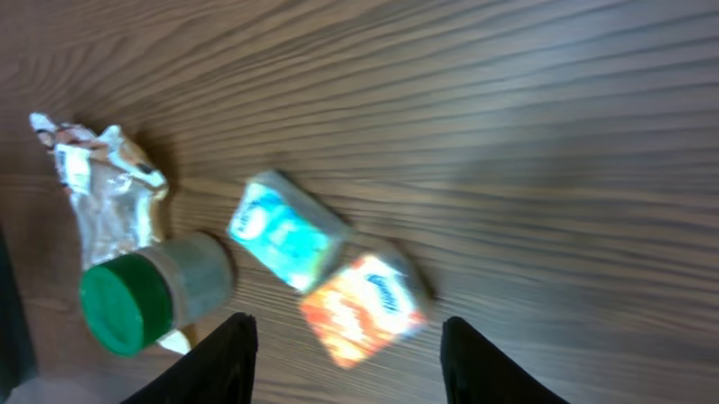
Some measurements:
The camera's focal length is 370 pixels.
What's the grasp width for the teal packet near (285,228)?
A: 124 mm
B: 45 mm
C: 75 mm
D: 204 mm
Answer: C
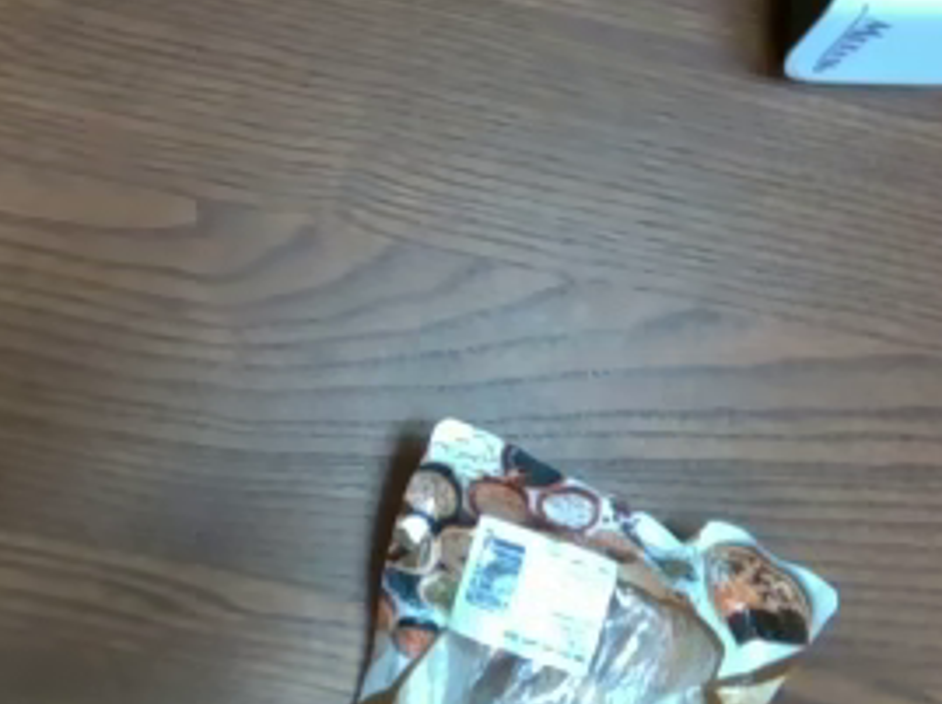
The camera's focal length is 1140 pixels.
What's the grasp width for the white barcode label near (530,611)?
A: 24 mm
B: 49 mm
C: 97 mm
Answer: B
